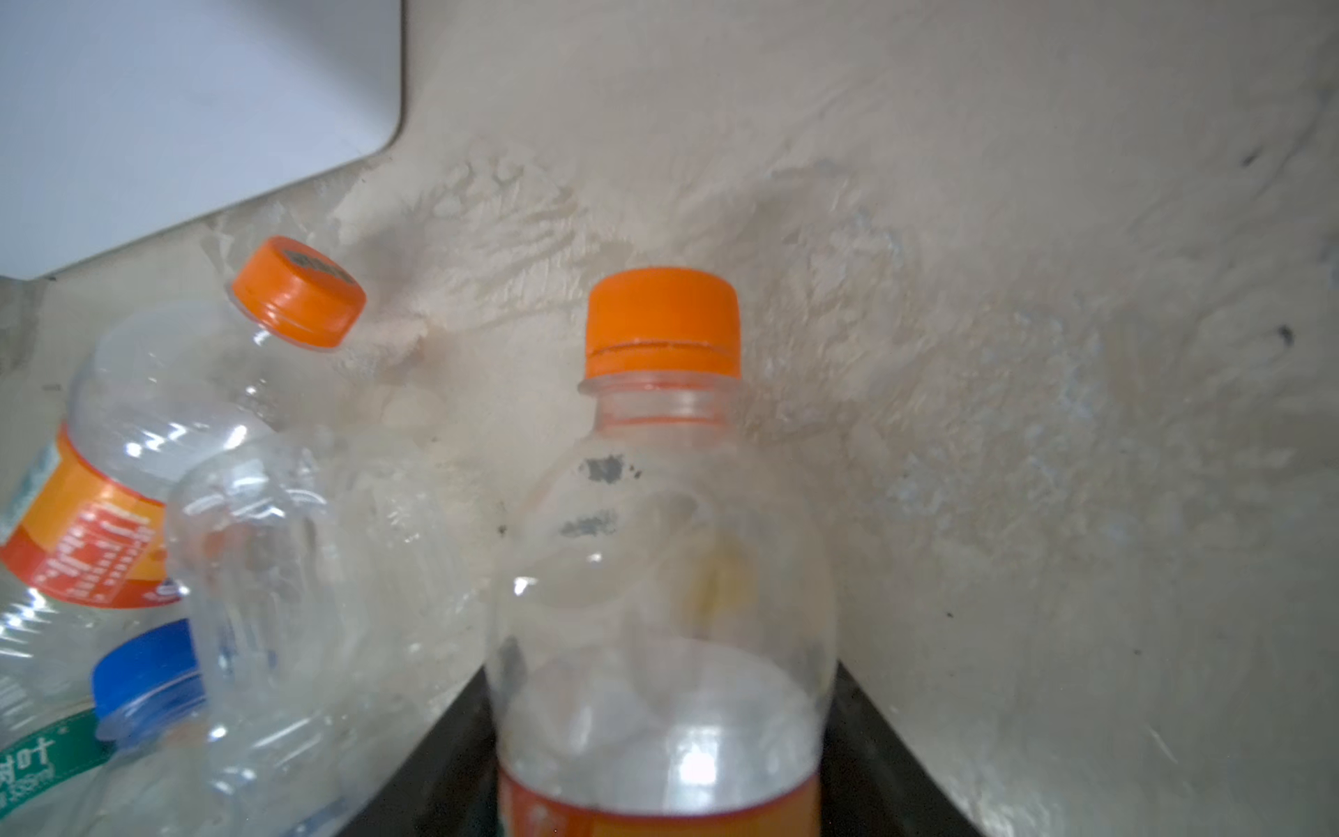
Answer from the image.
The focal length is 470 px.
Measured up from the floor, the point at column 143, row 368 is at 2.0 in.
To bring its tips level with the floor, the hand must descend 1.5 in.
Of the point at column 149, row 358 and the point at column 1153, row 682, the point at column 1153, row 682 is lower.
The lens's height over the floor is 5.3 in.
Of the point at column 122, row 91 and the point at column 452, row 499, the point at column 452, row 499 is lower.
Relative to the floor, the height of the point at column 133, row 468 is 2.0 in.
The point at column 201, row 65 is 2.1 in above the floor.
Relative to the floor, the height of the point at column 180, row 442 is 1.8 in.
